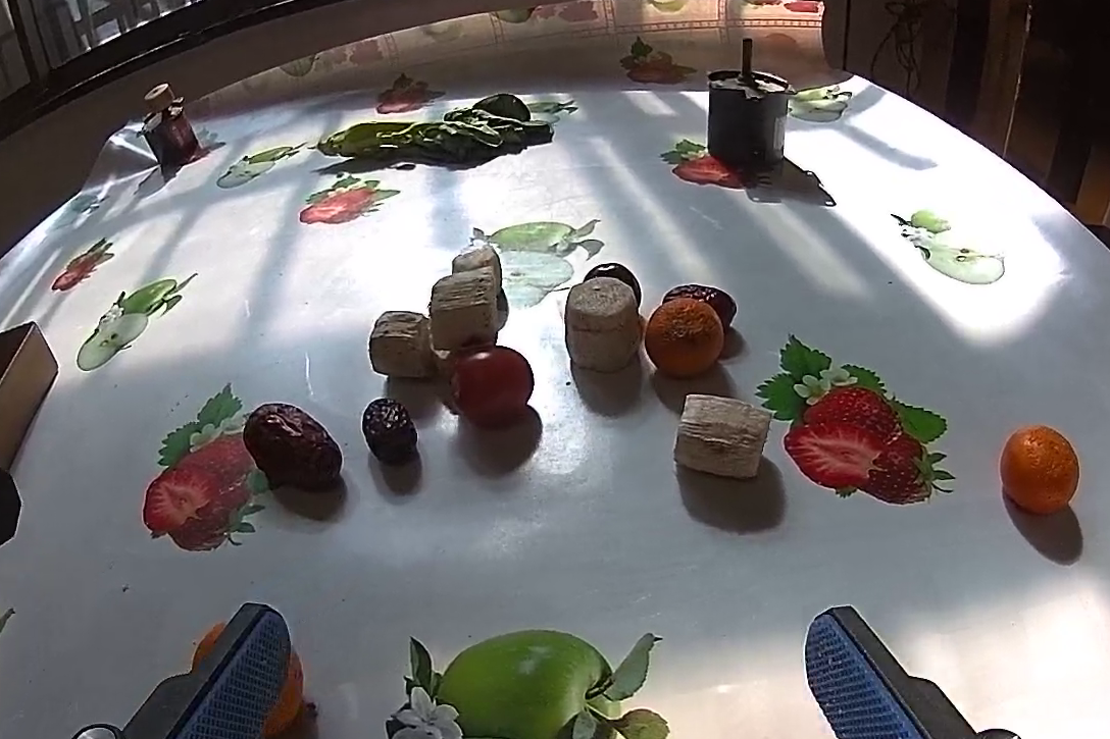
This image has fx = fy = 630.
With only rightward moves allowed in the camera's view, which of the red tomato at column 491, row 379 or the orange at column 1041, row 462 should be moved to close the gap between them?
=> The red tomato.
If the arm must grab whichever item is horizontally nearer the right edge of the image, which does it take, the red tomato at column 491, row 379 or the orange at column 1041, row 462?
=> The orange.
